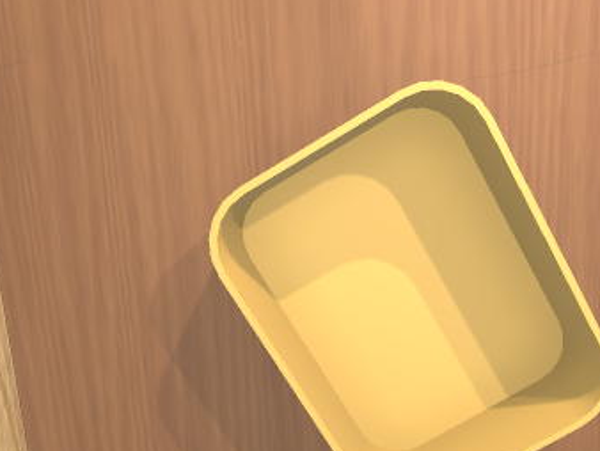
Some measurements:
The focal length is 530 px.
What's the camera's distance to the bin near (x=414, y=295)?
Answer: About 38.2 cm.
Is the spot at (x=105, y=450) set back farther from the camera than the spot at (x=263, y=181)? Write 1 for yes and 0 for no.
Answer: 1
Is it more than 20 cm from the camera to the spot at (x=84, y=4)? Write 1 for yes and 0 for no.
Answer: 1
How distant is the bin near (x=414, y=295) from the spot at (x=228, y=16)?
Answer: About 23.1 cm.
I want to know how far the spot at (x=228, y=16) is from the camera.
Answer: About 38.6 cm.
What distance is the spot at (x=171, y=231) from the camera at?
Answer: About 40.1 cm.
